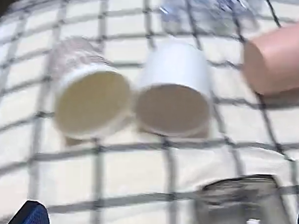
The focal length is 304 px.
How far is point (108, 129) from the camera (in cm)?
27.3
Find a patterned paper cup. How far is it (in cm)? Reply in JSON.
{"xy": [88, 91], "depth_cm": 23.7}
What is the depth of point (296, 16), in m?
0.400
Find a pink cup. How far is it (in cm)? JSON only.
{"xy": [295, 62], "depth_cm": 27.1}
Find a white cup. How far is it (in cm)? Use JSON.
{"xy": [174, 98], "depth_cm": 23.8}
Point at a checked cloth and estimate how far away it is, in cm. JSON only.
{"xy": [128, 207], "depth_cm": 23.2}
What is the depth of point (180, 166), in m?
0.256
